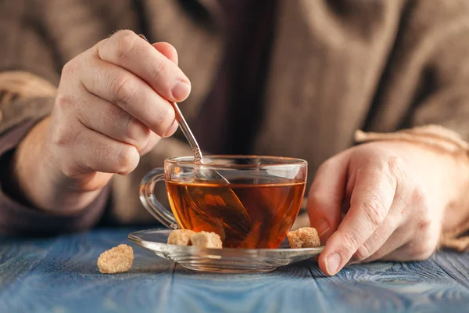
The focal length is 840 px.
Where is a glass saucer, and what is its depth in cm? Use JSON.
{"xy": [220, 254], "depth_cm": 50.6}
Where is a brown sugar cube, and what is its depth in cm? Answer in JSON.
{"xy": [116, 260], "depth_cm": 54.7}
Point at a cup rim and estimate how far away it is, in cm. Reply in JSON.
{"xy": [238, 156], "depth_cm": 59.7}
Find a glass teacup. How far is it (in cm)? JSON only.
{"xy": [230, 201], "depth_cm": 54.3}
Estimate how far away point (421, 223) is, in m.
0.588
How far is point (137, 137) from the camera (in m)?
0.565
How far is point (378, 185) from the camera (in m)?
0.562
